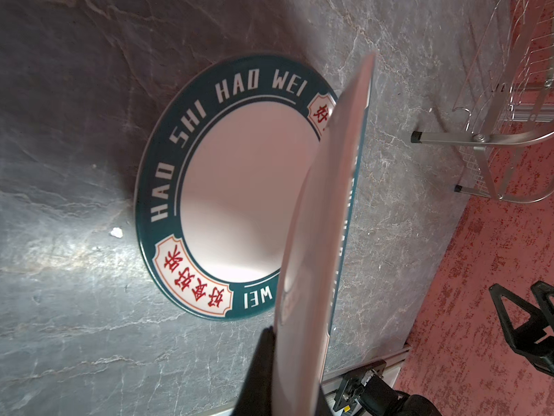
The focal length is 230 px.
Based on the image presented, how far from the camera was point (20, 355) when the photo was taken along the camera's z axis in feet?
0.430

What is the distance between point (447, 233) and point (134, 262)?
71.8 centimetres

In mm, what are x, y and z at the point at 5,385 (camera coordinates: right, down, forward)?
(-149, 91, 131)

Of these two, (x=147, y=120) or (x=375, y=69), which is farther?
(x=375, y=69)

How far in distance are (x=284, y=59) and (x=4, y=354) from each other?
220 millimetres

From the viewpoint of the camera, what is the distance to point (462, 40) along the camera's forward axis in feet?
1.156

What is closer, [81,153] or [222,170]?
[81,153]

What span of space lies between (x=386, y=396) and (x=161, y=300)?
478mm

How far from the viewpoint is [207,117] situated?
0.134m

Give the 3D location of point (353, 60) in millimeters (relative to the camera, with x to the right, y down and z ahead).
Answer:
(73, -133, 222)

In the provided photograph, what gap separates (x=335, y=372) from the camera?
41.3 centimetres

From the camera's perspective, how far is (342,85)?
8.77 inches

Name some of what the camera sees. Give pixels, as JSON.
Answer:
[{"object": "held plate", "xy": [325, 216]}]

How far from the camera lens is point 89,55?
114 mm

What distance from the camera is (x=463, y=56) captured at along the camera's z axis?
373 mm

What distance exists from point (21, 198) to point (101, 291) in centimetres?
6.4

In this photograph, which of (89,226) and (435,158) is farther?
(435,158)

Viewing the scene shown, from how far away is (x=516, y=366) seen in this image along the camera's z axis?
566 mm
